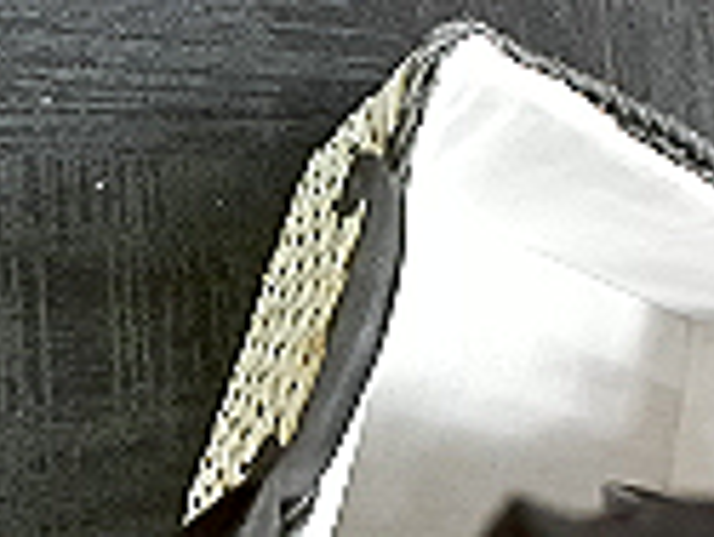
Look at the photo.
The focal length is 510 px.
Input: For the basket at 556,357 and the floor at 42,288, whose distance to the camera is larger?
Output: The more distant is the basket.
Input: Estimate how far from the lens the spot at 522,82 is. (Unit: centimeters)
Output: Roughly 24.0 cm.
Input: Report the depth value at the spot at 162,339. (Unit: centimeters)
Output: Depth: 32.7 cm.
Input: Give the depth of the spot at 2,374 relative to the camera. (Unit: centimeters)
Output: It's roughly 29.2 cm from the lens.
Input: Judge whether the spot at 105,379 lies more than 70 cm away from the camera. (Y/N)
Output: N.
